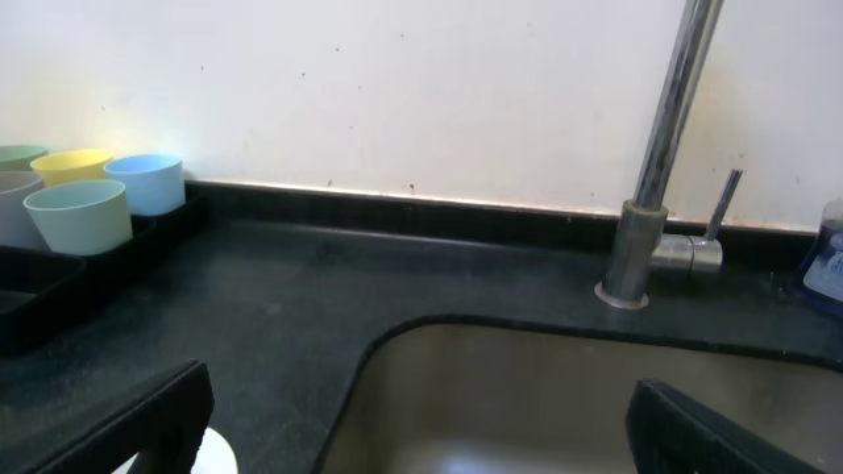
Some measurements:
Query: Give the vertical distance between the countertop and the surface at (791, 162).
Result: About 11.0 centimetres.
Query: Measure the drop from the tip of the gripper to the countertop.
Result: About 16.0 centimetres.
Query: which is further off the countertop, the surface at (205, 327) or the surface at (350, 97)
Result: The surface at (350, 97).
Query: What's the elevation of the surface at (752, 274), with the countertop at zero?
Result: About 0.0 centimetres.
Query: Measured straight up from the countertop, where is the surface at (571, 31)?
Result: About 22.3 centimetres.
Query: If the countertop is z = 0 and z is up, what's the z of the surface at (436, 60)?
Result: About 19.3 centimetres.
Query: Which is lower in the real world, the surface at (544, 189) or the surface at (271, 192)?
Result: The surface at (271, 192).
